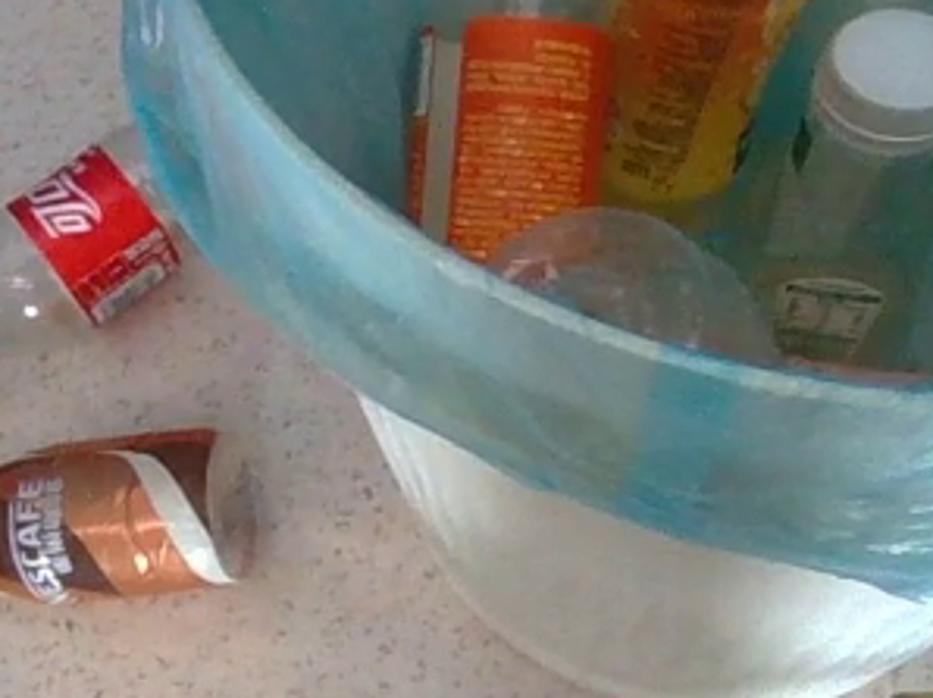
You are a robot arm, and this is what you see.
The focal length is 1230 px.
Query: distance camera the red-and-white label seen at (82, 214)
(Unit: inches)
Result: The camera is 19.0in from the red-and-white label seen at (82, 214).
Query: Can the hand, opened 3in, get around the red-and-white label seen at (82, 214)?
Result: Yes
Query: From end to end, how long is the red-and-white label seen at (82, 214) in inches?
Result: Around 2.4in long.
